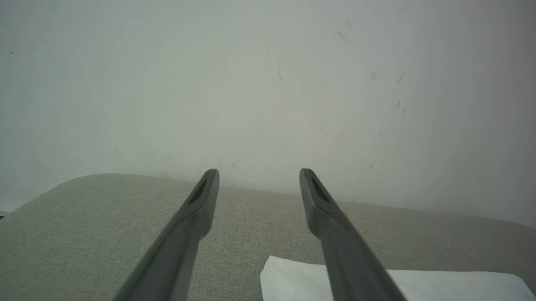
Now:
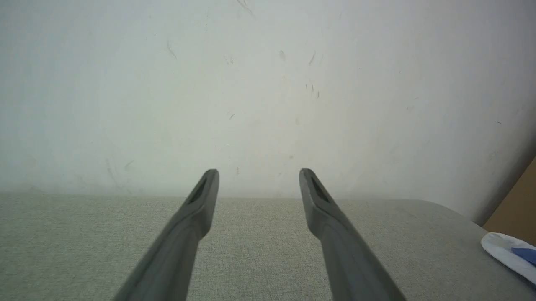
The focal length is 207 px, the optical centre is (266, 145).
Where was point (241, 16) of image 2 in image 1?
[339, 46]
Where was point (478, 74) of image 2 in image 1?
out of view
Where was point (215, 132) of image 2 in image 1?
[305, 141]
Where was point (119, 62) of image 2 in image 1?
[241, 84]
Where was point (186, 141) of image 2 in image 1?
[281, 147]
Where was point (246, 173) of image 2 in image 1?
[327, 178]
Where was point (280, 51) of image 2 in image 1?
[370, 73]
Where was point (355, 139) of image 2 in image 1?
[437, 155]
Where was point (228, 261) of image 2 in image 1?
hidden
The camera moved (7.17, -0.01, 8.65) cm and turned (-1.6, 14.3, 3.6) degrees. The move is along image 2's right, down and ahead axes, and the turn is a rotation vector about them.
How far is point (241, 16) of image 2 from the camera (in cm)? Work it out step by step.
In image 1: (339, 46)
Lens distortion: small
Without the rotation = (339, 46) rotated by (1.6, -14.3, -3.6) degrees = (279, 41)
Disparity in x = 279 − 241 = 38 px
Pixels from centre = 279 − 266 = 13 px
Depth = (focal length × move right − pixels from centre × move ahead) ÷ disparity = (207 × 7.17 − 13 × 8.65) ÷ 38 = (1484.19 − 112.45) ÷ 38 = 1371.74 ÷ 38 = 36.1 cm
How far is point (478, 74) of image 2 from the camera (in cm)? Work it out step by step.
In image 1: out of view, so can't triangulate
Depth ≈ 53.3 cm
